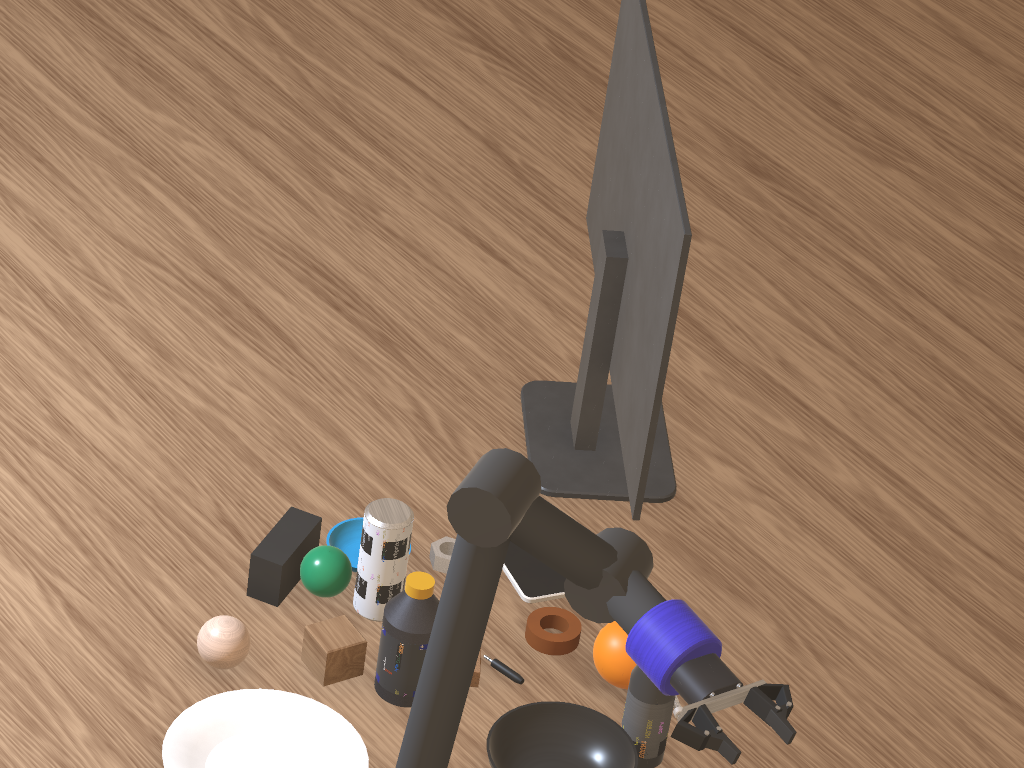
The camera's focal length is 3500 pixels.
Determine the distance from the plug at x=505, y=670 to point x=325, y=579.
0.22 meters
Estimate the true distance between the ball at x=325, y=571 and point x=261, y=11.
1.29 meters
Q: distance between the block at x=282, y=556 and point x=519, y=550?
0.29 meters
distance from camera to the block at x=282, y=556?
3.76 meters
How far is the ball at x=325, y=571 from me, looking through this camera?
3.77 meters
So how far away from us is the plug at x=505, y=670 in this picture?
3.73 meters
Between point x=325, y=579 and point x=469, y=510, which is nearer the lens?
point x=469, y=510
